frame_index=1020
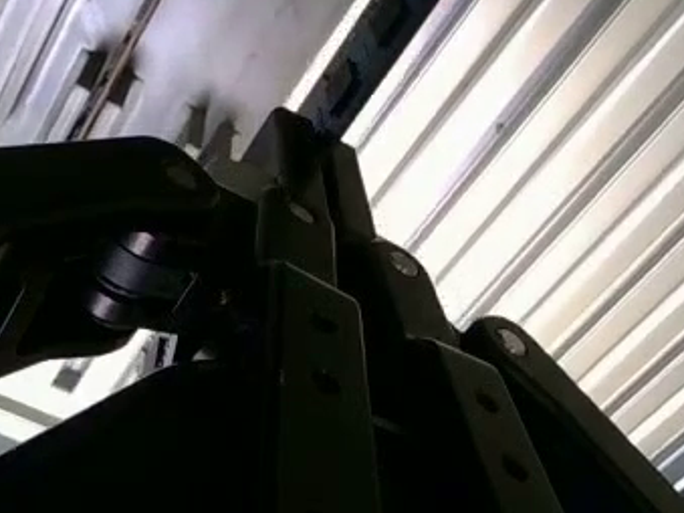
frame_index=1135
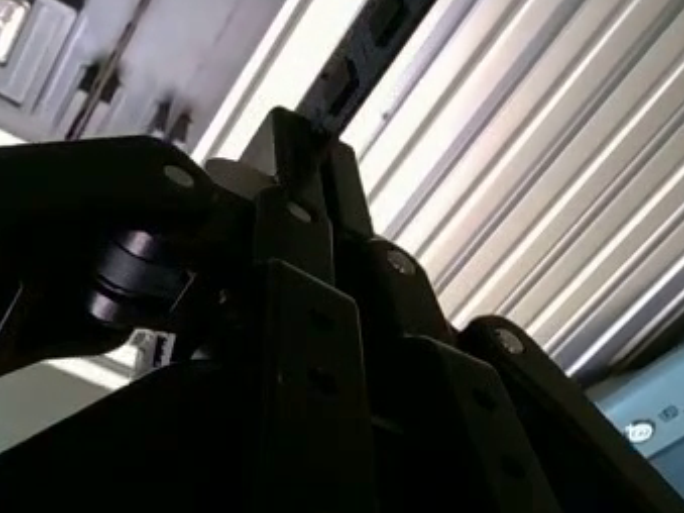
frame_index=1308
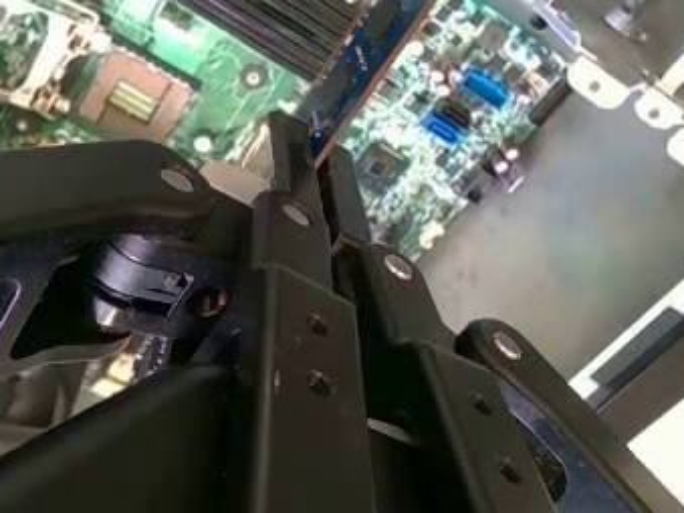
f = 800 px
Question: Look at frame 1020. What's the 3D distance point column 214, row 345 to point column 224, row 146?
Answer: 5.9 inches

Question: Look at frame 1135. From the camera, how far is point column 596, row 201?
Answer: 15.9 inches

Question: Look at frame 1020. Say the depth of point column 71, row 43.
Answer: 8.9 inches

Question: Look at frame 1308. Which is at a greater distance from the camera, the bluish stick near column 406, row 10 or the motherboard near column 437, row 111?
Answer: The motherboard

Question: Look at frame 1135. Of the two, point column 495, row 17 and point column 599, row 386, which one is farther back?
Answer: Point column 599, row 386

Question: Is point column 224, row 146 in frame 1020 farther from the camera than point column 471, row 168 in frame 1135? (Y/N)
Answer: N

